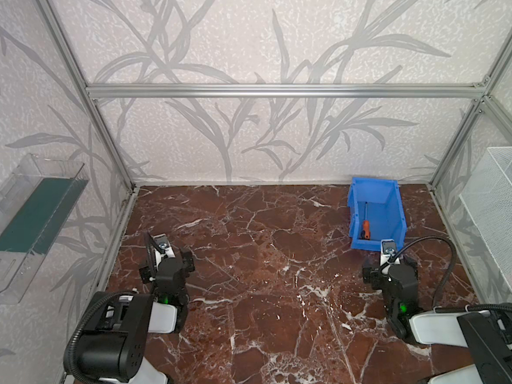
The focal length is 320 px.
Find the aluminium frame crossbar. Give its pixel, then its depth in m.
(473, 91), 0.960 m
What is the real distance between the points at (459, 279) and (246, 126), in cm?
83.1
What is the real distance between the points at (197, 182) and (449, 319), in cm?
97.1
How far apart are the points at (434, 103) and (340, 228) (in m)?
0.50
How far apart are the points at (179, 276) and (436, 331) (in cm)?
54.5
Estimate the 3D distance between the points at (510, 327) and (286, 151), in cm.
83.8
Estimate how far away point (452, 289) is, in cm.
96.1
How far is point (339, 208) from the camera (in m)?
1.17
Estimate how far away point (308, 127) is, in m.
1.09
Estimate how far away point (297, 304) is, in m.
0.93
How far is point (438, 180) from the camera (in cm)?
123.9
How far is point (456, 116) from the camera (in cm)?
106.3
